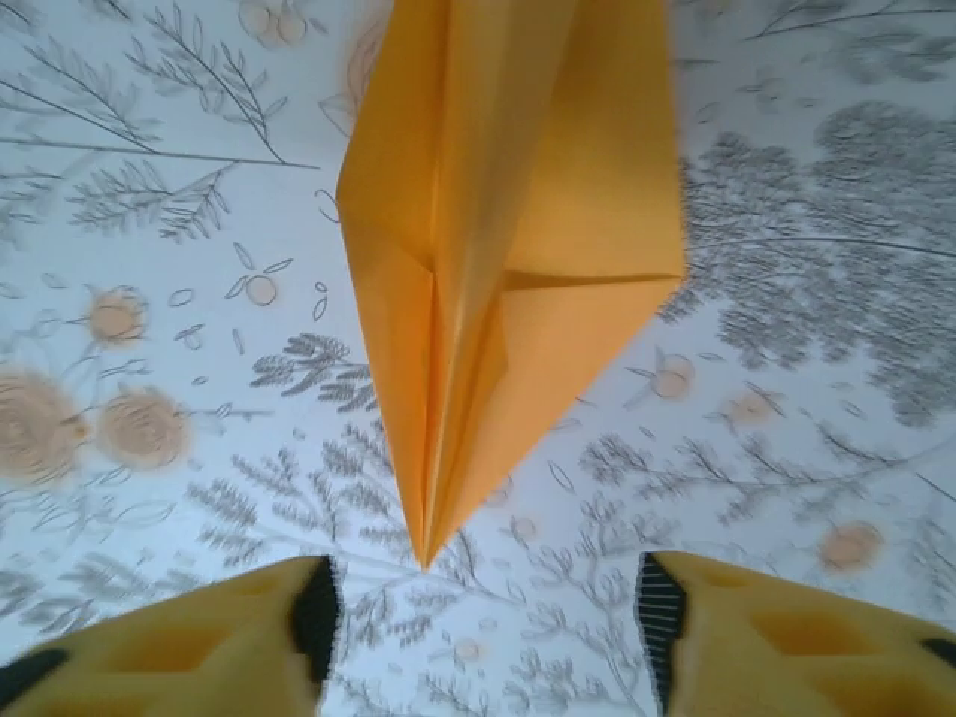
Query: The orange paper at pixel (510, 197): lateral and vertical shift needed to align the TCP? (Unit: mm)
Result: The move is 6 mm to the right and 46 mm up.
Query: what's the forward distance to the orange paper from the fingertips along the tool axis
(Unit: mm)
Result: 79 mm from the fingertips.
